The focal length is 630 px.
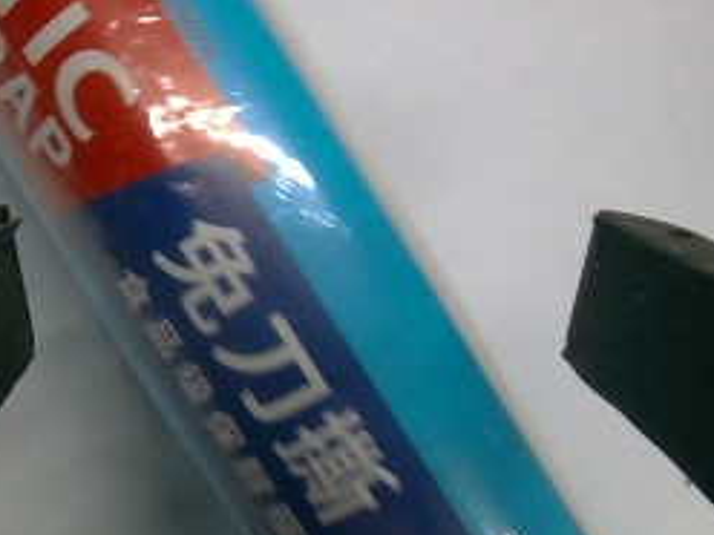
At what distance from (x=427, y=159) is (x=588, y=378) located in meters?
0.094

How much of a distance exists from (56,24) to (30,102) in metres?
0.012

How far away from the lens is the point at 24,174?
3.31 inches

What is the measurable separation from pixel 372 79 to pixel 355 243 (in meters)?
0.092

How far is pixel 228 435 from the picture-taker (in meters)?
0.092

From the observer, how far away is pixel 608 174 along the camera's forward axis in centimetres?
20.5

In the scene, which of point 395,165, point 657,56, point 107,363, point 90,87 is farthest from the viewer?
point 657,56

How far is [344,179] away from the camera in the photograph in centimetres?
9.8

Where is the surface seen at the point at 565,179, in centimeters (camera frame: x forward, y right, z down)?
(19.6, 6.0, -2.6)

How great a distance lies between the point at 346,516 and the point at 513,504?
0.084 ft

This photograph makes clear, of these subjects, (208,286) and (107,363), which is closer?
(208,286)

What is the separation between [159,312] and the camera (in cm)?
9.0

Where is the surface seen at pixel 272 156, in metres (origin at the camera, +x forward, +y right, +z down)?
(0.091, -0.013, -0.016)

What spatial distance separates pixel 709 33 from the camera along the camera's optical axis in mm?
238

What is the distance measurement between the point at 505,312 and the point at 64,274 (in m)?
0.115

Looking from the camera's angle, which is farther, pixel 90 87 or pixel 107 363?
pixel 107 363

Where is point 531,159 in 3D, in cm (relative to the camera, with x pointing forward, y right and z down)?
(19.2, 4.9, -3.1)

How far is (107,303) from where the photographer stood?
9.5 centimetres

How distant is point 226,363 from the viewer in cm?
8.9

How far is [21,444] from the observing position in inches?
4.70

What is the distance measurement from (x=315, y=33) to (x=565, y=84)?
82mm

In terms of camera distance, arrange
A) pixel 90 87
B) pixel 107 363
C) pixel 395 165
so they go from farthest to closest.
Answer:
pixel 395 165 → pixel 107 363 → pixel 90 87

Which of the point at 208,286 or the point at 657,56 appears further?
the point at 657,56
